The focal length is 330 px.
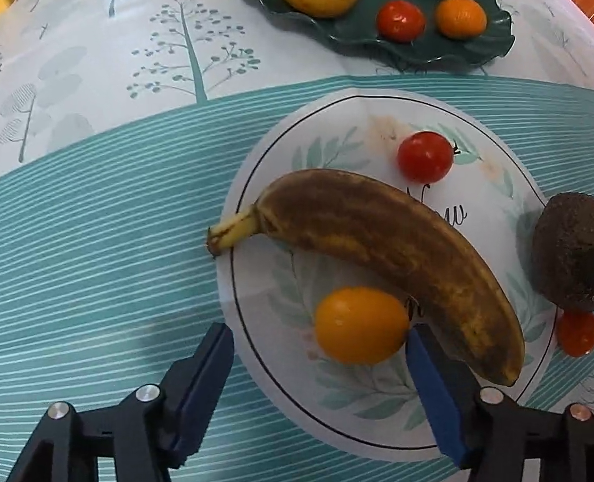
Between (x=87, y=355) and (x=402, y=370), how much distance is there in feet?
0.484

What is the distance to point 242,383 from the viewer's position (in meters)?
0.129

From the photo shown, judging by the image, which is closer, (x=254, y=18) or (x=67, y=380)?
(x=67, y=380)

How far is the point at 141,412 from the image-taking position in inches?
2.57

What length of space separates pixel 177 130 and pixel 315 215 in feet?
0.313

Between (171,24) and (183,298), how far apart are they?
19.5 cm

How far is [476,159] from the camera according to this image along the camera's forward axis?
172mm

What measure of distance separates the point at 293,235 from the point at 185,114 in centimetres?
9.8

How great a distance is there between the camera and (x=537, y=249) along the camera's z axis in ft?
0.462

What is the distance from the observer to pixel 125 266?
0.454ft

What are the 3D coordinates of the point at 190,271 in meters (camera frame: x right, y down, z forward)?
(-0.048, 0.013, 0.141)

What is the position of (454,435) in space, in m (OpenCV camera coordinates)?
(0.038, 0.048, 0.063)

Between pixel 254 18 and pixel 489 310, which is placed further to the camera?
pixel 254 18

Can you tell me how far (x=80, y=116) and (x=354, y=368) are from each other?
211 mm

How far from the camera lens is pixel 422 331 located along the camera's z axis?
0.344 ft

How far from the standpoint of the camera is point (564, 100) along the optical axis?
0.208 m

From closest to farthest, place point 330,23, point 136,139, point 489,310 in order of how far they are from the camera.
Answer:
point 489,310 < point 136,139 < point 330,23

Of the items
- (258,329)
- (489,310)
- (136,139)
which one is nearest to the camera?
(489,310)

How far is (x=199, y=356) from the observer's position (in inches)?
3.57

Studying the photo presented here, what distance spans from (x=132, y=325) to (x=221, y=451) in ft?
0.223

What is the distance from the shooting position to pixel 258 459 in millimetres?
119

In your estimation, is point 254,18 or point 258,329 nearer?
point 258,329

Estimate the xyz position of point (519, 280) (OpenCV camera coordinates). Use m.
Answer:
(0.124, 0.022, 0.152)
